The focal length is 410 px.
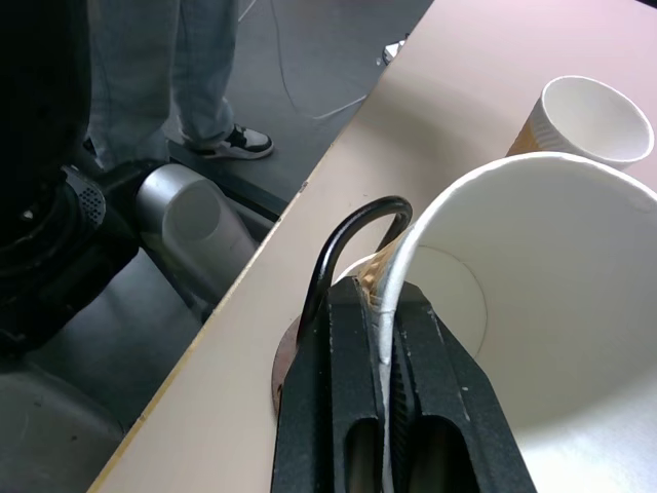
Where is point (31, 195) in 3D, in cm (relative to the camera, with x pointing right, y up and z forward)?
(-19.6, 3.6, 27.2)

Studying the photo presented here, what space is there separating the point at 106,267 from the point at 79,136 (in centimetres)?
14.9

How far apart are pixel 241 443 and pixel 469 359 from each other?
0.181m

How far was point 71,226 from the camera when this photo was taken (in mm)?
325

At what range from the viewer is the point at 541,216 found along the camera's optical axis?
101 mm

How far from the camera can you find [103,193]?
0.386m

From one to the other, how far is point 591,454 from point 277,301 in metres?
0.176

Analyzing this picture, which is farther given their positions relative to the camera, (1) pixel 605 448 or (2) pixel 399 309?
(1) pixel 605 448

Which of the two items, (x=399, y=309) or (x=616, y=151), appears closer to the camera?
(x=399, y=309)

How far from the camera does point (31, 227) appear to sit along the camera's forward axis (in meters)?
0.290

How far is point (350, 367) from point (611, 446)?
9.8 centimetres

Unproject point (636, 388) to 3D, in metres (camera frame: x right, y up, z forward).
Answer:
(0.088, -0.039, 0.113)

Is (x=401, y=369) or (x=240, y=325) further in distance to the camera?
(x=240, y=325)

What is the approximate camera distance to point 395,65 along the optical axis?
1.289 feet

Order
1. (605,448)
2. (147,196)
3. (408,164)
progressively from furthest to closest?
(147,196)
(408,164)
(605,448)

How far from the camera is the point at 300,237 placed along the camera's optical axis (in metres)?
0.278

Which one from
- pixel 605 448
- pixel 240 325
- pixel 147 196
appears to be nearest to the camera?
pixel 605 448

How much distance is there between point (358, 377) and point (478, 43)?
0.474m

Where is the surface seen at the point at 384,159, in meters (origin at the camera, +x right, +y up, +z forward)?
(0.050, 0.071, 0.324)

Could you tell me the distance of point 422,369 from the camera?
0.206 ft

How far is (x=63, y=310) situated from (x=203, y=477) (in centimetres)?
22.6

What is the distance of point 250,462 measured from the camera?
0.209 meters

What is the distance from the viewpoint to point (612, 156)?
26.1 cm
